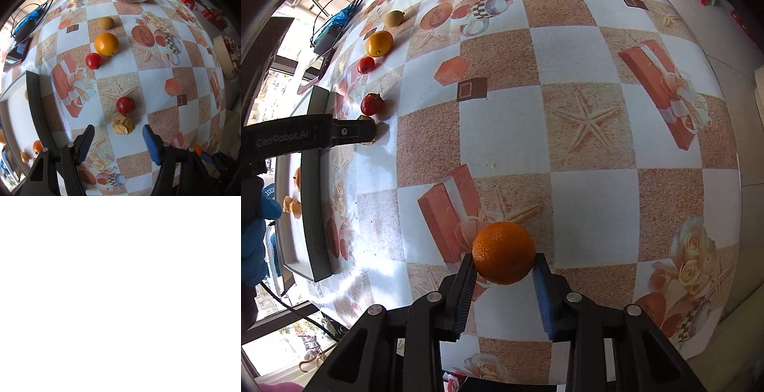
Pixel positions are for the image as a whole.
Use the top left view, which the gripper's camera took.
3D dist the dry husked fruit located at x=123, y=124 to the red tomato located at x=124, y=105:
23 millimetres
the red tomato located at x=124, y=105 aperture needed:
24 millimetres
